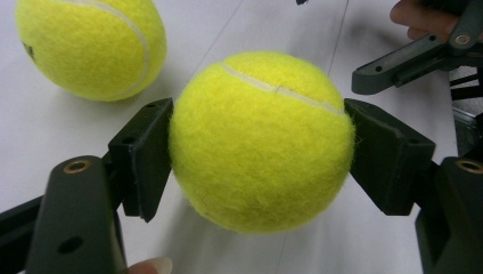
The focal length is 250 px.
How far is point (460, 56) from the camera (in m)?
0.121
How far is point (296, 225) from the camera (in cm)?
8.7
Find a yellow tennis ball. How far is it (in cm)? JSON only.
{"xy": [262, 127], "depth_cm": 7.4}
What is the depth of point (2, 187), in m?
0.118
